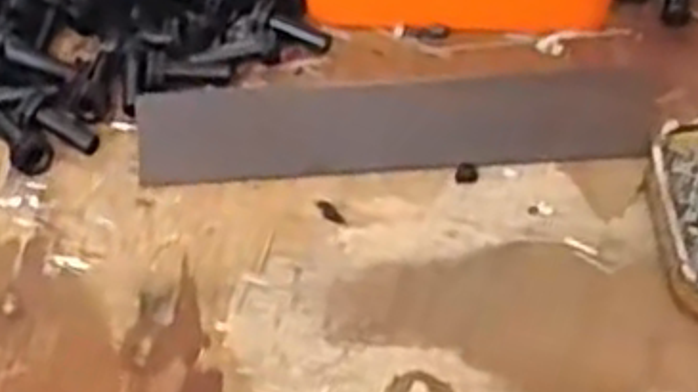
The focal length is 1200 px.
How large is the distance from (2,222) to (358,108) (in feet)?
0.523

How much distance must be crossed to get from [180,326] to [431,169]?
127 mm

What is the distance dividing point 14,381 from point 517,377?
0.632ft

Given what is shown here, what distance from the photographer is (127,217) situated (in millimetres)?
504

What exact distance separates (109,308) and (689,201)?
0.778 feet

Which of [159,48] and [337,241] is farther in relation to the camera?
[159,48]

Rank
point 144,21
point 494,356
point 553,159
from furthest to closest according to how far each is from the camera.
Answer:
point 144,21
point 553,159
point 494,356

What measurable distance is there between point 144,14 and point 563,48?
0.649ft

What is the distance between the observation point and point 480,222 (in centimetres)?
49.8

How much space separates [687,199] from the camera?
490 mm

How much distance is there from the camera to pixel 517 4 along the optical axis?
21.86 inches

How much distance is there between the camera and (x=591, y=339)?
0.467m

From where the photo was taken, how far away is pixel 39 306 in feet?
1.569

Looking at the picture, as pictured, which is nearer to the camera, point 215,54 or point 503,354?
point 503,354

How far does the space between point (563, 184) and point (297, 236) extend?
11.4cm

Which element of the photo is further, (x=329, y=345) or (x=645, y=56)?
(x=645, y=56)

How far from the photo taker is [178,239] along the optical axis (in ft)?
1.629

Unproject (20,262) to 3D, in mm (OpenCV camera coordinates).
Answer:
(-136, 28, 490)

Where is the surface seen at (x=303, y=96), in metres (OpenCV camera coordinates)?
(-0.020, -0.043, 0.519)

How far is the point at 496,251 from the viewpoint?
1.610 feet

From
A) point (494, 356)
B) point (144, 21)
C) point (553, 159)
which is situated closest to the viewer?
point (494, 356)

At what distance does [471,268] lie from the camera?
0.487 m

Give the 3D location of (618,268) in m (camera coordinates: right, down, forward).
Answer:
(0.108, 0.029, 0.484)
